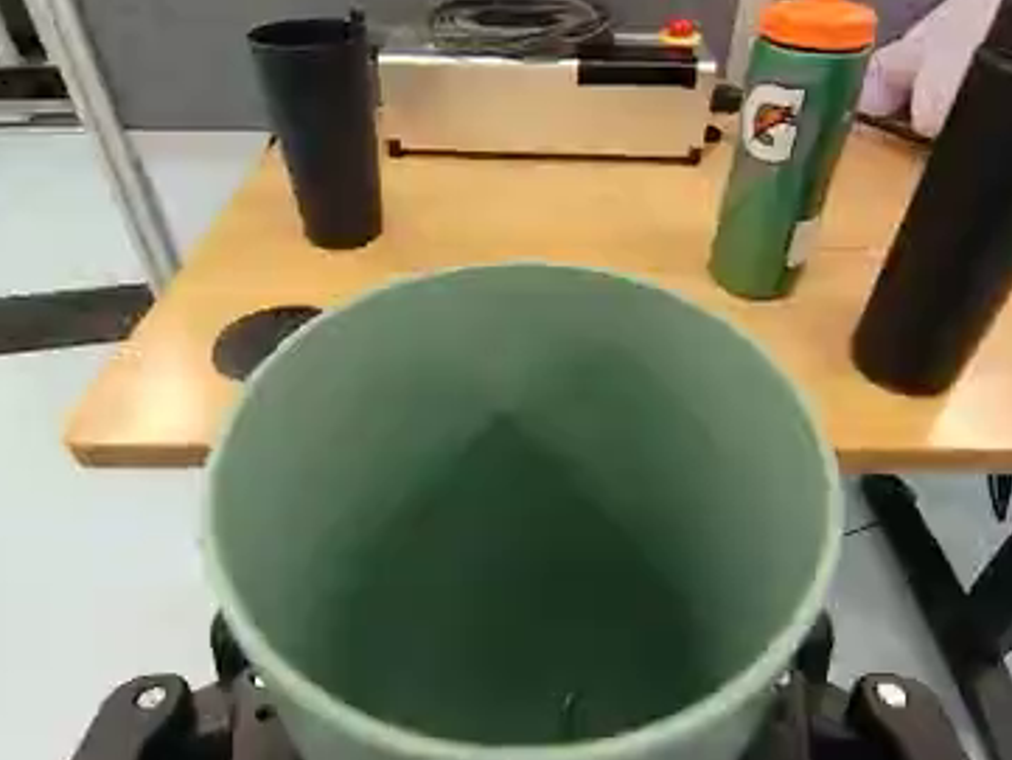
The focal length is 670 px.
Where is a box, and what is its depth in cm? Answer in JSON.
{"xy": [545, 105], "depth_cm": 70.3}
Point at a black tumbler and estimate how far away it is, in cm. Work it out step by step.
Position in the image: (329, 141)
Opposite edges: (276, 144), (376, 119)
Size in pixels = √((376 − 276)² + (144 − 119)²) = 103 px
True size ≈ 8.2 cm
Depth = focal length × true size / size in pixels = 670 × 8.2 / 103 = 53.3 cm
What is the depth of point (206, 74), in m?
0.88
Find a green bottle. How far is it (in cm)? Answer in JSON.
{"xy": [783, 161], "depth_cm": 46.1}
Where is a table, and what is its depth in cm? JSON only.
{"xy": [559, 220], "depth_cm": 63.6}
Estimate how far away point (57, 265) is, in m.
1.85
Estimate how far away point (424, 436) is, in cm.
13.0
